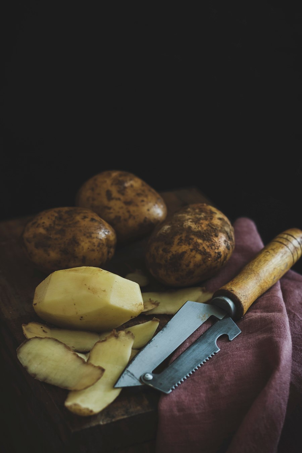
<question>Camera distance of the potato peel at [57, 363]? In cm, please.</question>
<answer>48.1 cm</answer>
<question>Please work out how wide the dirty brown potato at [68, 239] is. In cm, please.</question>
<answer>5.6 cm</answer>
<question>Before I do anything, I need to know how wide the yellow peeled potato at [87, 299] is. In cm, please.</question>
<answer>5.1 cm</answer>
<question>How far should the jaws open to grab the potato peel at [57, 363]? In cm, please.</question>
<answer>3.1 cm</answer>
